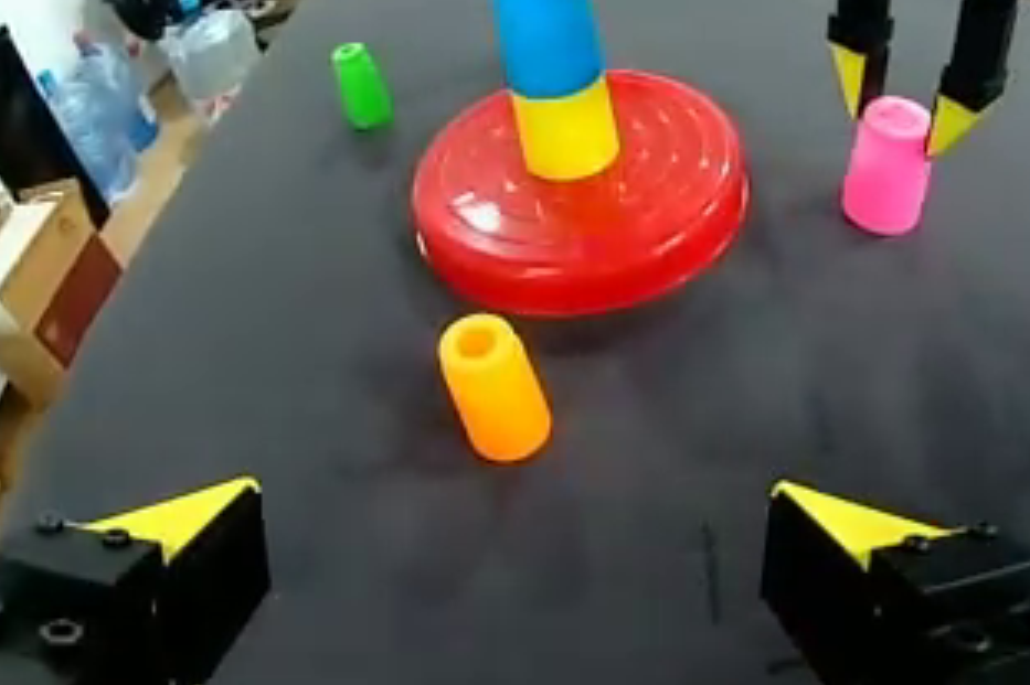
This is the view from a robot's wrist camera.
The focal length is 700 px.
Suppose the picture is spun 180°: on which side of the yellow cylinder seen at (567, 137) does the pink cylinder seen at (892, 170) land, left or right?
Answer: left
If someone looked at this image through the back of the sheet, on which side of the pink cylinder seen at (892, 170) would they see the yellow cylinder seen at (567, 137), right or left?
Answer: right
